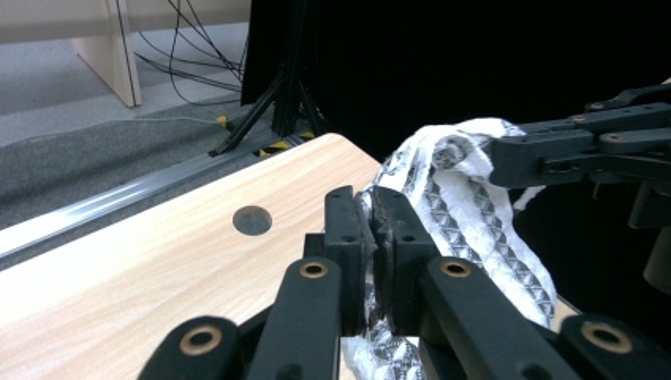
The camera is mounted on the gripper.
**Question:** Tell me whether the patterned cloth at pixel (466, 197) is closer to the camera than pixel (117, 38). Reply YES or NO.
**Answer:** YES

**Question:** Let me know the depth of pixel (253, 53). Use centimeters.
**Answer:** 134.0 centimeters

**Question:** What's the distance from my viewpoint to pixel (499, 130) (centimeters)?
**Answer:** 16.0 centimeters

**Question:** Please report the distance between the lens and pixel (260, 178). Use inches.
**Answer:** 19.6 inches

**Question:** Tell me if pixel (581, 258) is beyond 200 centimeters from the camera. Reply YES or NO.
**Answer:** NO

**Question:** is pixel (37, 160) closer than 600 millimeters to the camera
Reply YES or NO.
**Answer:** NO

